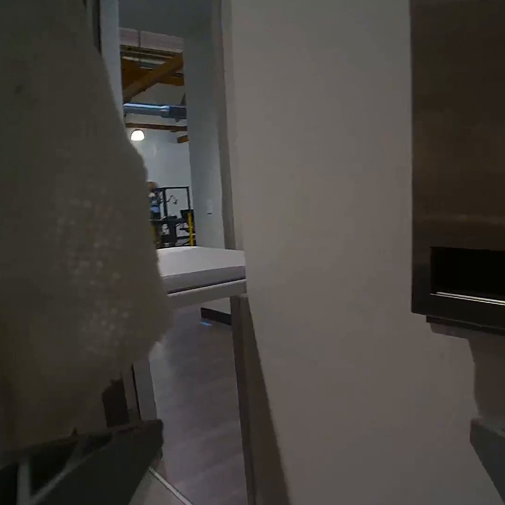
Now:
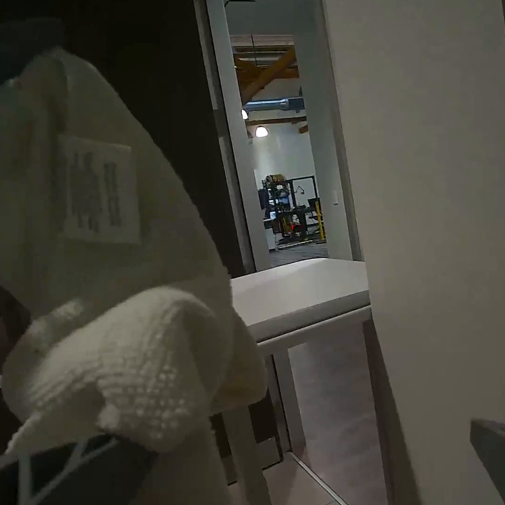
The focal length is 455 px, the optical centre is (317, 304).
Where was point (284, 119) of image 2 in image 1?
[163, 126]
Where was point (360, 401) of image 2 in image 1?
[223, 412]
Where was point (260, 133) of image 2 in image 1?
[137, 136]
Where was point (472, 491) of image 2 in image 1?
[341, 468]
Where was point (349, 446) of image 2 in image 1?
[209, 457]
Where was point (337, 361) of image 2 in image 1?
[201, 372]
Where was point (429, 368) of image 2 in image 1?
[303, 341]
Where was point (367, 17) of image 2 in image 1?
out of view
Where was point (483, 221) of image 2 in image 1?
[366, 185]
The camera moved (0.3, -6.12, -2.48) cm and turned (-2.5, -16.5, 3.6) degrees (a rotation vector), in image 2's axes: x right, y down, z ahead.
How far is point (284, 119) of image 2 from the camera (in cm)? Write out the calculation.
Same point in image 1: (163, 126)
Lens distortion: too large to triangulate
Depth ≈ 474.6 cm
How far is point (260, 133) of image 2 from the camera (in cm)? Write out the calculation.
Same point in image 1: (137, 136)
Lens distortion: too large to triangulate
Depth ≈ 477.8 cm
